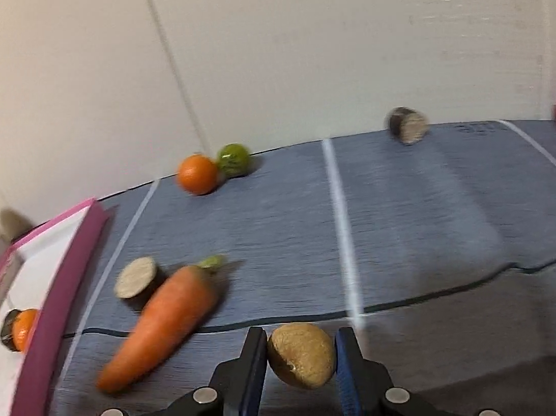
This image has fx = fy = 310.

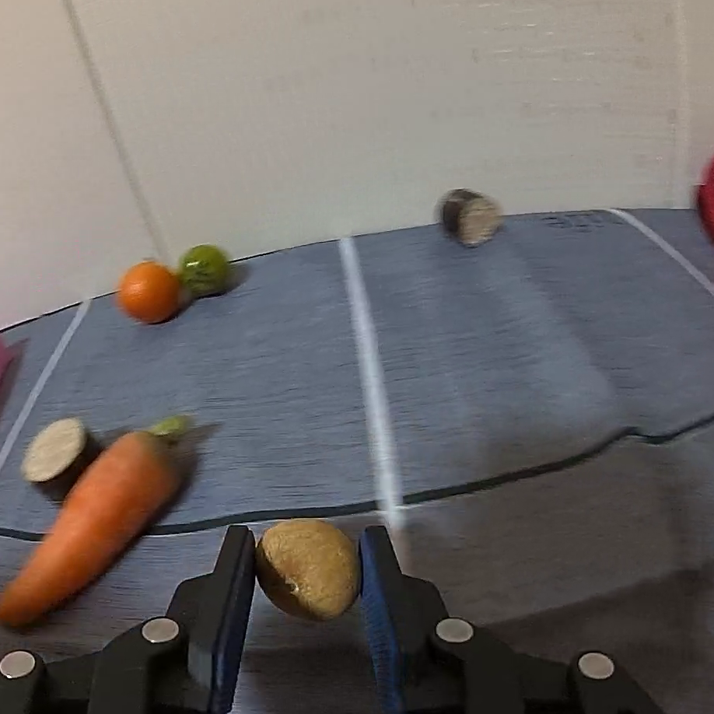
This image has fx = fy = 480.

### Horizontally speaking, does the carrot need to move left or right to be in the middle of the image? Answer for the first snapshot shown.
right

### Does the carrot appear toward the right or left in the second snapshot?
left

